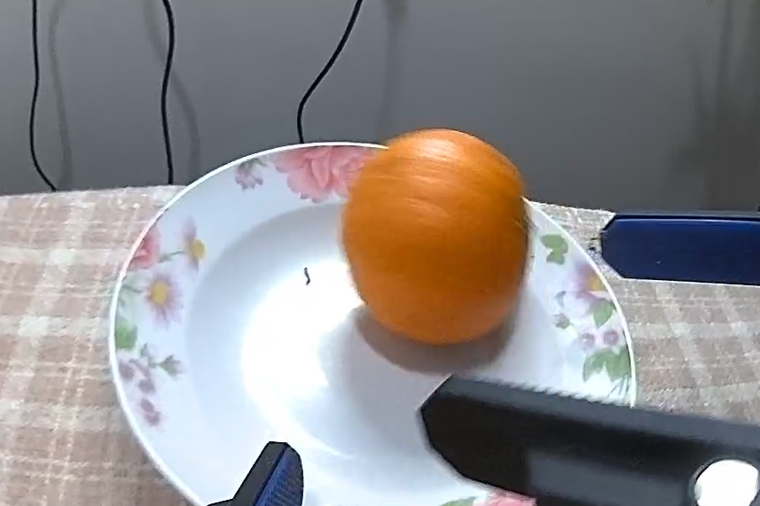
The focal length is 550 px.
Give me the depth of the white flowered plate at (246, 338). 18.0 cm
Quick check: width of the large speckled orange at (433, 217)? 5.5 cm
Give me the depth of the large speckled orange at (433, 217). 14.7 cm
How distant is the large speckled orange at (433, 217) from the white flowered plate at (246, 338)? 8.2 cm
